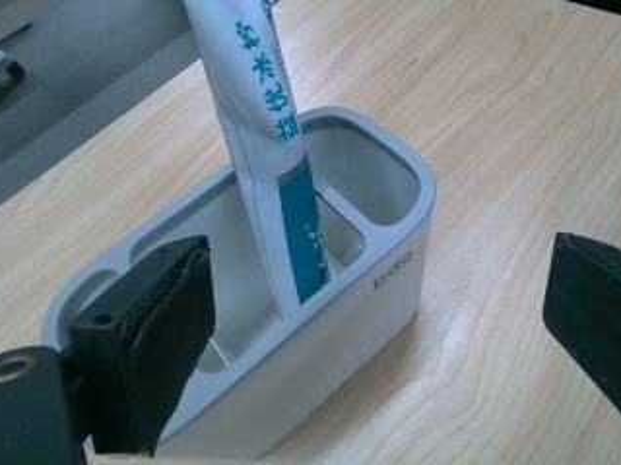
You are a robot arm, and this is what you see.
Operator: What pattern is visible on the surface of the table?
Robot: The table surface displays a light wood-grain pattern.
Operator: depth of the tube at <274, 165>
(in cm)
Robot: 15.0 centimetres.
Operator: closest to cam between the point at <165, 227> and the point at <55, 264>?
Robot: The point at <165, 227>.
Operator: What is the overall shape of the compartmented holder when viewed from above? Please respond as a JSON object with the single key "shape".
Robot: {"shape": "elongated rectangle with rounded corners"}
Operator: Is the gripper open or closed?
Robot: The gripper is open.
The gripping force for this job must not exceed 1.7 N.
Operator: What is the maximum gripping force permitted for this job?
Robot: 1.7 N
